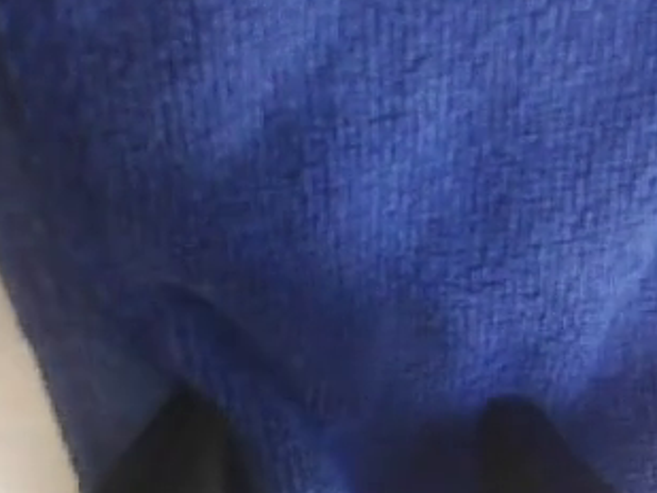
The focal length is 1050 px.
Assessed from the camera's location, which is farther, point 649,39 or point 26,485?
point 26,485

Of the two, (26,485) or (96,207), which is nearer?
(96,207)

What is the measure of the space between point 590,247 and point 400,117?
0.084 feet

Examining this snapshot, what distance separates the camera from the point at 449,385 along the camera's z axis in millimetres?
115

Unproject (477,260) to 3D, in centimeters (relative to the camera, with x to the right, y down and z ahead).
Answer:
(1.5, 0.1, 10.6)

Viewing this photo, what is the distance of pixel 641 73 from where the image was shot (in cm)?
9.9

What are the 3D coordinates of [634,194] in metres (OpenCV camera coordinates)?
(0.031, -0.005, 0.105)

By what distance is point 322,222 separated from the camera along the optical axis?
0.329 feet

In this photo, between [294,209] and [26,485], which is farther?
[26,485]

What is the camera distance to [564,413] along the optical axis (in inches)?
4.86

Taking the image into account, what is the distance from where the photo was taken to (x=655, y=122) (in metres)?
0.10

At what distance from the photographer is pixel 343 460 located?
0.12m

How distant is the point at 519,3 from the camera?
0.09 meters

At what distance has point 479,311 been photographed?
0.358ft

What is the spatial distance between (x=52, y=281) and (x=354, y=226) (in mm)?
30

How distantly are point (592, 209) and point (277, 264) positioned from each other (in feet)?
0.10

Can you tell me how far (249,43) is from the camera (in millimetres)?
90

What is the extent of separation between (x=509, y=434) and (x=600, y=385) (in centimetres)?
2.3

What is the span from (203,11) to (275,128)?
0.01 metres

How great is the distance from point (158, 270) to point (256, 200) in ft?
0.04

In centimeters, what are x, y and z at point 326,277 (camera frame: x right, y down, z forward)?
(0.0, 0.3, 10.4)
